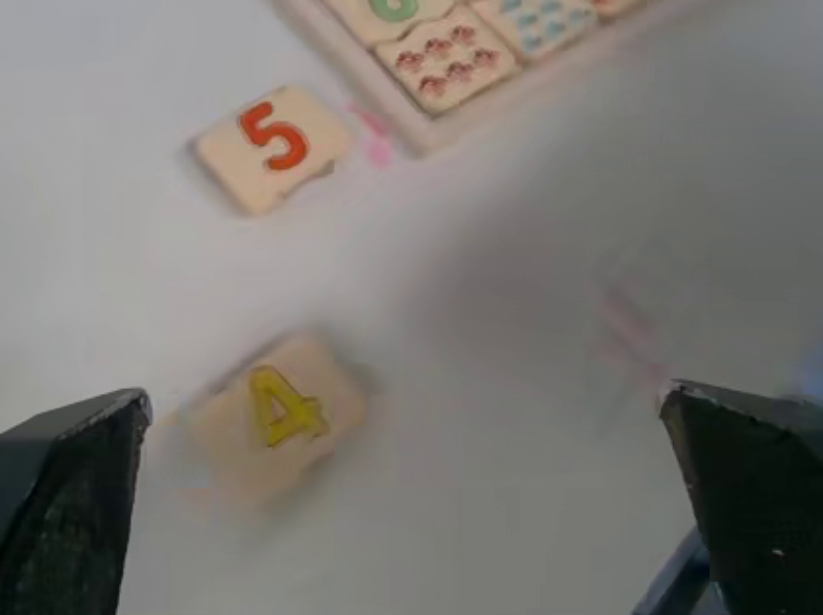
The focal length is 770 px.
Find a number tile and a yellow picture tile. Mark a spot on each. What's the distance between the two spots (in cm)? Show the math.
Number tile: pixel (284, 414), depth ≈ 17.9 cm
Yellow picture tile: pixel (284, 141), depth ≈ 20.5 cm
Offset across the image ≈ 7.0 cm
Depth offset = 20.5 − 17.9 = 2.6 cm
Distance = √(offset across the image² + depth offset²) = √(7.0² + 2.6²) = 7.5 cm
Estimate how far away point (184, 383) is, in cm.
17.8
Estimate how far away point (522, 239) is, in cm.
21.0
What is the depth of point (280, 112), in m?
0.209
